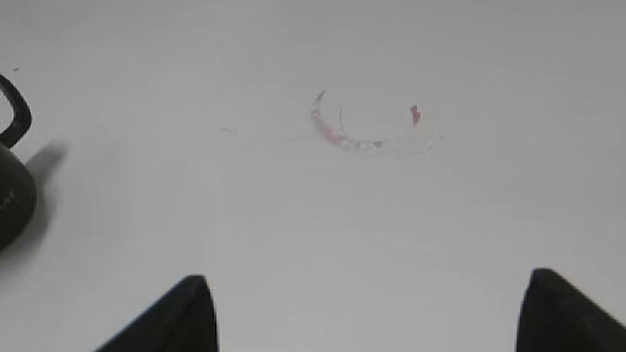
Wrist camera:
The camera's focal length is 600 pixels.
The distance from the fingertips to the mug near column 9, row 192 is 33.8cm.
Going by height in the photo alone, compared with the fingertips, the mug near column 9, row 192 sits higher.
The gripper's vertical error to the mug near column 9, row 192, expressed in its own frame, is 7.9cm down.
